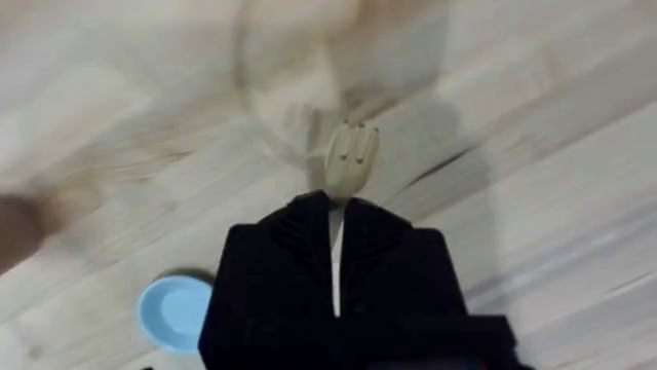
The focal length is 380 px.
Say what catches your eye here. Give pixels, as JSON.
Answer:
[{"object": "wooden fork", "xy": [350, 159]}]

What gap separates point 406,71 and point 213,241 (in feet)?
0.665

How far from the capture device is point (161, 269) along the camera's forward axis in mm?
320

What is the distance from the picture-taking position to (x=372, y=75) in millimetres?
266

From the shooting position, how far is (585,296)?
32.4cm

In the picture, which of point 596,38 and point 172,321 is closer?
point 596,38

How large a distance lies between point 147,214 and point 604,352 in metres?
0.419

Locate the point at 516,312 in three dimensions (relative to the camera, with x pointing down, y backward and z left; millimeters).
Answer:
(117, -330, -162)

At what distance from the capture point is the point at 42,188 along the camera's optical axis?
11.71 inches

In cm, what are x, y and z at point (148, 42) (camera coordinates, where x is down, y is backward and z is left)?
(-9.5, -25.9, 12.8)

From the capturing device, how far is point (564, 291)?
323 millimetres

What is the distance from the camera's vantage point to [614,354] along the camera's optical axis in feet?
1.121

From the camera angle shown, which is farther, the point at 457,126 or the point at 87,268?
the point at 87,268

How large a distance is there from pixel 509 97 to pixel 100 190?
0.320m

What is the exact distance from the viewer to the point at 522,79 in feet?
0.873

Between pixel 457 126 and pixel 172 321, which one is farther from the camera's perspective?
pixel 172 321

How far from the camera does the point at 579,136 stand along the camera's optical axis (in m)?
0.280

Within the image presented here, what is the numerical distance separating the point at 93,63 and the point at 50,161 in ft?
0.290
